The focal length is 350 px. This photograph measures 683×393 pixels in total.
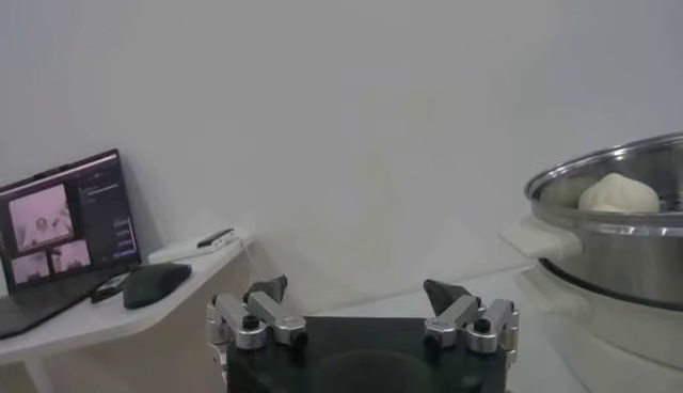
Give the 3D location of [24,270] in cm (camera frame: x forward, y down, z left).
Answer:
(78.6, 16.4, 72.2)

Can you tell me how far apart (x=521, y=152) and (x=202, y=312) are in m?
0.732

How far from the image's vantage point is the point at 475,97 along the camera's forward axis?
62.7cm

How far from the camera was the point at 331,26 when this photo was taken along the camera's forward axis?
645 millimetres

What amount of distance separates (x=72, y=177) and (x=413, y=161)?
0.729m

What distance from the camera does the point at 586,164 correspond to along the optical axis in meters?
0.435

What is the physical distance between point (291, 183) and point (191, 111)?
0.252 m

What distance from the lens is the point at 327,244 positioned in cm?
71.2

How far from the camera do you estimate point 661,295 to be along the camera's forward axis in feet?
0.854

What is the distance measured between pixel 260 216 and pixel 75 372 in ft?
2.092

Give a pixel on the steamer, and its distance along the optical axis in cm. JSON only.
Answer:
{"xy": [619, 256], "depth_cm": 27.5}

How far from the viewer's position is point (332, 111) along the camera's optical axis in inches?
26.32

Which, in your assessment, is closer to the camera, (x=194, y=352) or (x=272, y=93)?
(x=272, y=93)

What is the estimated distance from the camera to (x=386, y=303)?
0.677 m

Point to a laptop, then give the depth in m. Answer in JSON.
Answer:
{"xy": [68, 220], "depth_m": 0.759}

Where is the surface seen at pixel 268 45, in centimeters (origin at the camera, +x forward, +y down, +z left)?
(66.7, -29.0, 14.3)

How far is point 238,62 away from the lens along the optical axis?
2.235 ft

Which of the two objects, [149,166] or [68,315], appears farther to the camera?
[149,166]
